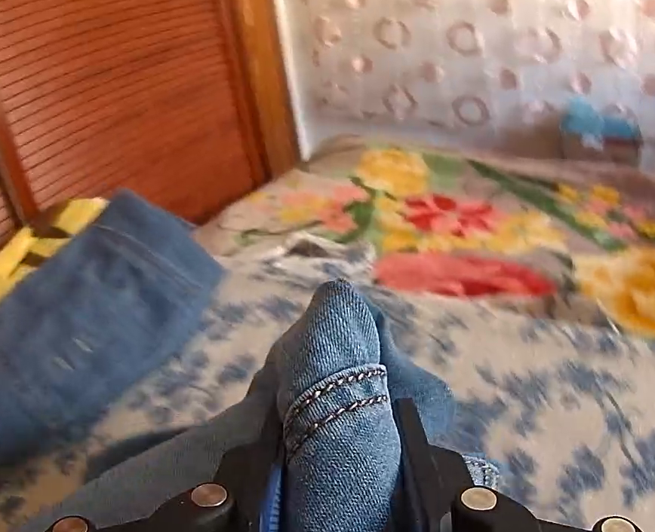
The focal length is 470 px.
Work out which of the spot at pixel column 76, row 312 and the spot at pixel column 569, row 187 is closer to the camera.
the spot at pixel column 76, row 312
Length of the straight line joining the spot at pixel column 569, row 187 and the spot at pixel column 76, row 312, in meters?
roughly 1.081 m
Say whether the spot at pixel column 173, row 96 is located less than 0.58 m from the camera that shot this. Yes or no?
no
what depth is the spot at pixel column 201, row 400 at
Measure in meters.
roughly 0.291 m
